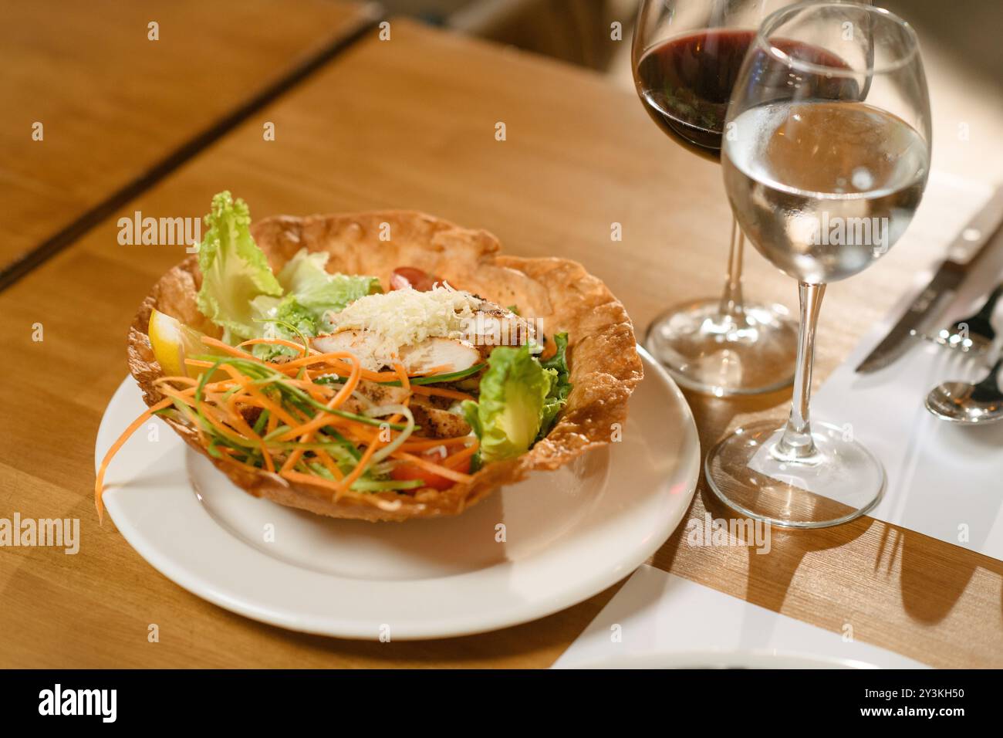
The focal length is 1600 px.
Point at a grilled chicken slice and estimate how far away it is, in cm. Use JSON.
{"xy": [406, 353], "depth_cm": 70.1}
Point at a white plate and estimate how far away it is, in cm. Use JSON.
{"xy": [412, 554], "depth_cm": 65.4}
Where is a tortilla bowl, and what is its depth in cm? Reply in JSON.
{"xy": [465, 271], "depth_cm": 77.9}
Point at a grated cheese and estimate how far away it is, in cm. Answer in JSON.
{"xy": [408, 316], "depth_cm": 70.1}
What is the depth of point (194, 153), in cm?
98.0
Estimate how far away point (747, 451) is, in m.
0.72
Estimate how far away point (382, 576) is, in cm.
64.6
